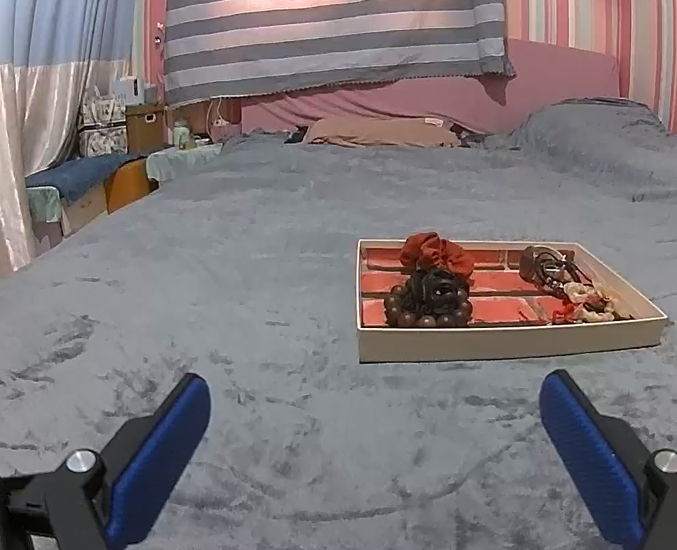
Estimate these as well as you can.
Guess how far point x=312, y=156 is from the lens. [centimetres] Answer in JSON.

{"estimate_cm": 138.8}

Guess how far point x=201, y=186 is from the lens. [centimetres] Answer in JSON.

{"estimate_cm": 104.6}

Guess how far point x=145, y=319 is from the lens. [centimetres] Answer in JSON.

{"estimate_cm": 43.9}

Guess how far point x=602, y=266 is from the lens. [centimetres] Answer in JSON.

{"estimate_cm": 48.8}

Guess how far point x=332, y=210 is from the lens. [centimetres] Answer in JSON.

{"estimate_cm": 83.0}

